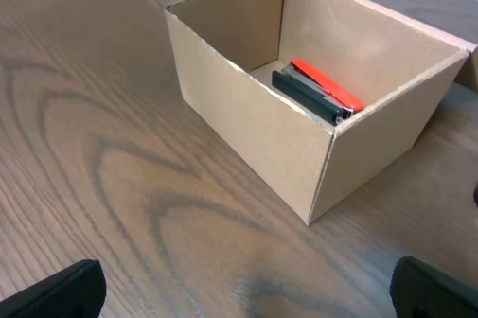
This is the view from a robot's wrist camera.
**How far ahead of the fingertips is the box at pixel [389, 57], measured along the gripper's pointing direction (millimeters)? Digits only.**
199

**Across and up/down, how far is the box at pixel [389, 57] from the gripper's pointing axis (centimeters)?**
12.0 to the right / 5.0 up

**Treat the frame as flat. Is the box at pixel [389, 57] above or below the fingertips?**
above

